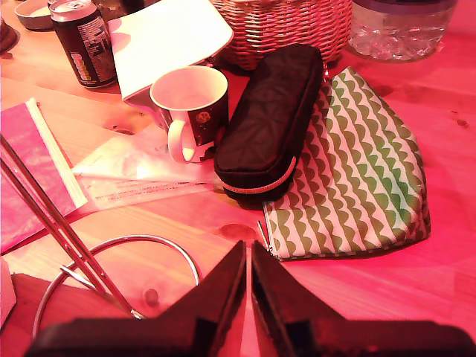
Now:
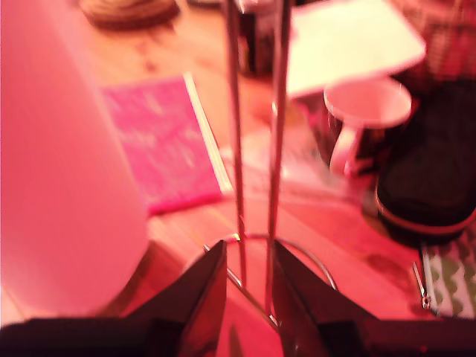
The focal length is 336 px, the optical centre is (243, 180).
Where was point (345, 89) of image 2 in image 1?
[172, 83]
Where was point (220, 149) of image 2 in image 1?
[72, 166]
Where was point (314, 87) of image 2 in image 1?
[145, 86]
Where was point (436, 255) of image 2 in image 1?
[273, 209]
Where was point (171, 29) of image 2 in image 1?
[10, 57]
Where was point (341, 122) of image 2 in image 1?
[170, 114]
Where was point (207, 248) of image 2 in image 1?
[65, 268]
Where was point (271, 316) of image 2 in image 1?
[132, 311]
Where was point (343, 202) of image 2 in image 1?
[197, 186]
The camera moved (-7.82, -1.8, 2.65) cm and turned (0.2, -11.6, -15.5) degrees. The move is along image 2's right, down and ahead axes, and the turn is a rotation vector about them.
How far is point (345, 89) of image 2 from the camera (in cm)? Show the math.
Match in image 1: (172, 83)
Lens distortion: small
Without the rotation = (172, 83) rotated by (-0.2, 11.6, 15.5) degrees = (268, 79)
Parallax in x = 268 − 345 = -77 px
Pixels from centre = 268 − 243 = 25 px
Depth = (focal length × move right − pixels from centre × move ahead) ÷ parallax = (336 × (-7.82) − 25 × 2.65) ÷ (-77) = (-2627.52 − 66.25) ÷ (-77) = -2693.77 ÷ (-77) = 35.0 cm
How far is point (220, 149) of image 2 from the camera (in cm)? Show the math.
Match in image 1: (72, 166)
Lens distortion: small
Without the rotation = (72, 166) rotated by (-0.2, 11.6, 15.5) degrees = (159, 135)
Parallax in x = 159 − 220 = -61 px
Pixels from centre = 159 − 243 = -84 px
Depth = (focal length × move right − pixels from centre × move ahead) ÷ parallax = (336 × (-7.82) − (-84) × 2.65) ÷ (-61) = (-2627.52 − (-222.6)) ÷ (-61) = -2404.92 ÷ (-61) = 39.4 cm
